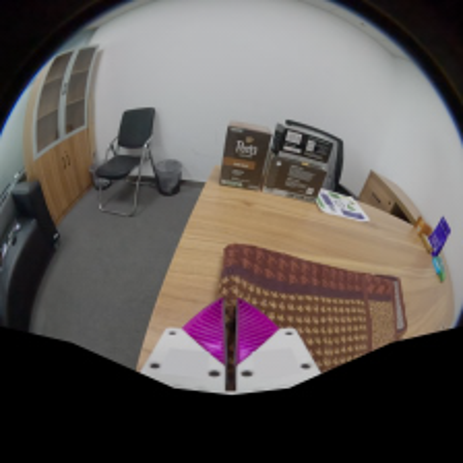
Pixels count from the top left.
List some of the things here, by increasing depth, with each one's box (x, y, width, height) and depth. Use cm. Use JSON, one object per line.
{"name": "brown patterned cloth", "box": [219, 244, 188, 128], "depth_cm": 19.3}
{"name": "brown coffee box", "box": [221, 122, 50, 68], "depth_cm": 35.1}
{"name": "brown coffee box", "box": [263, 155, 64, 48], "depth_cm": 39.4}
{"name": "black office chair", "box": [285, 120, 71, 78], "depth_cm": 97.5}
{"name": "black office chair", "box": [95, 107, 60, 110], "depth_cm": 122.2}
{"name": "black mesh trash bin", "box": [155, 159, 27, 37], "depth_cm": 143.8}

